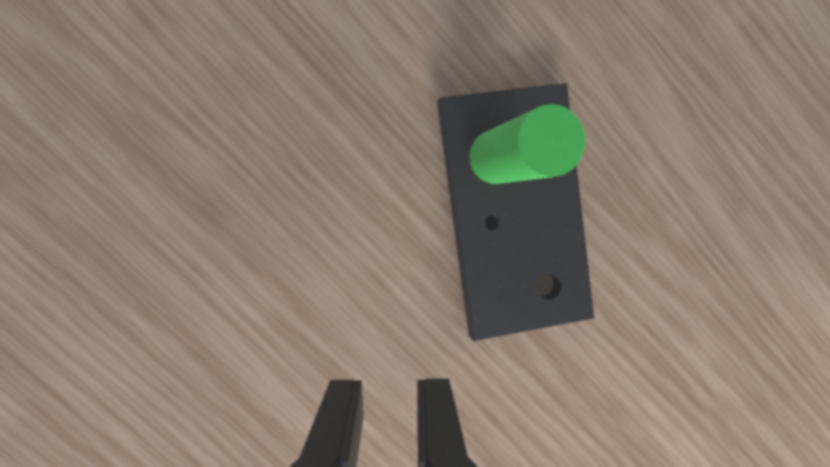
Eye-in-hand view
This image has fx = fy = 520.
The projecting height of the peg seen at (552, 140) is 2.3 inches.
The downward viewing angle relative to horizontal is 80 deg.
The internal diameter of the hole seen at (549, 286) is 0.5 inches.
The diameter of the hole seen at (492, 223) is 0.3 inches.
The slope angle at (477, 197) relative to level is 0 deg.
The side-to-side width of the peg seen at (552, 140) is 0.9 inches.
